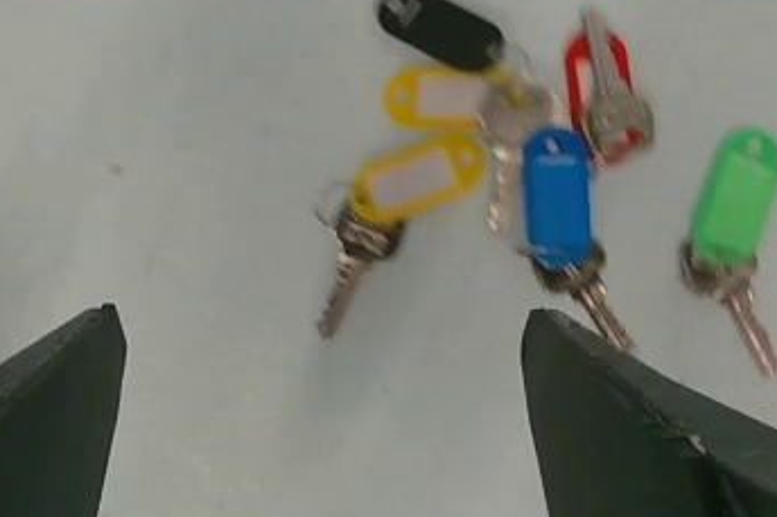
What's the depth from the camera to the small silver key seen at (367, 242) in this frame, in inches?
12.3
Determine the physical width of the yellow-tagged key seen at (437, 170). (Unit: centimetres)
2.3
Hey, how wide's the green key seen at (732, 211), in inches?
0.9
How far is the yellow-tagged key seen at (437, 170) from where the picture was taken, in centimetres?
31.2
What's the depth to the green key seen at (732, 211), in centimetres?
30.1
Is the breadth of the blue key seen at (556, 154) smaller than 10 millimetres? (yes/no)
no
